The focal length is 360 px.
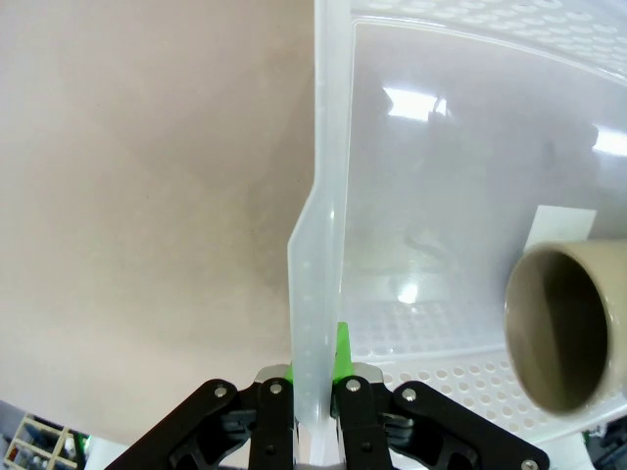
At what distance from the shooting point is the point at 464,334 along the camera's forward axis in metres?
0.20

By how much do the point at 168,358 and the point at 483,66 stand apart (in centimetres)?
24.8

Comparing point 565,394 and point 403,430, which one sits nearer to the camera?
point 403,430

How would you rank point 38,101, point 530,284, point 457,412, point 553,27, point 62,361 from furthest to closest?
point 62,361 > point 530,284 > point 38,101 > point 553,27 > point 457,412

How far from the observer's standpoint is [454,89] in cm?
13.0

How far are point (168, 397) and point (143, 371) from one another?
33 mm

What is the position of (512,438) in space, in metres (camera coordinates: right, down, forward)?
(0.050, 0.050, 0.069)

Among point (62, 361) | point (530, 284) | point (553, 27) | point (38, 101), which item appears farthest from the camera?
point (62, 361)

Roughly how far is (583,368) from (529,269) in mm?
67

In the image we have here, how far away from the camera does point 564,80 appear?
12.3cm

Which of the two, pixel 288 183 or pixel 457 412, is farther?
pixel 288 183

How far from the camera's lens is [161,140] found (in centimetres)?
14.5

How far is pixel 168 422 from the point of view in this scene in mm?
81

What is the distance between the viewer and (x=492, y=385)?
0.620 feet

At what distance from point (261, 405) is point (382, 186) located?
0.10 meters

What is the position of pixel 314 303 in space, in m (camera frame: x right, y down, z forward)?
(0.001, 0.017, 0.096)

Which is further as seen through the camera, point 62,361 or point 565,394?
point 62,361

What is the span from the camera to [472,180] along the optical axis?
0.15 m

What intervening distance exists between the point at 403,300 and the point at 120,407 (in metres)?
0.26

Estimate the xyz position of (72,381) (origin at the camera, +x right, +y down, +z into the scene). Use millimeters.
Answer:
(-215, 127, 248)

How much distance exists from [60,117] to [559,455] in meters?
0.79

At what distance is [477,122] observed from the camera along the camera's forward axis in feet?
0.45

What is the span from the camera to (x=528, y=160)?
144 mm
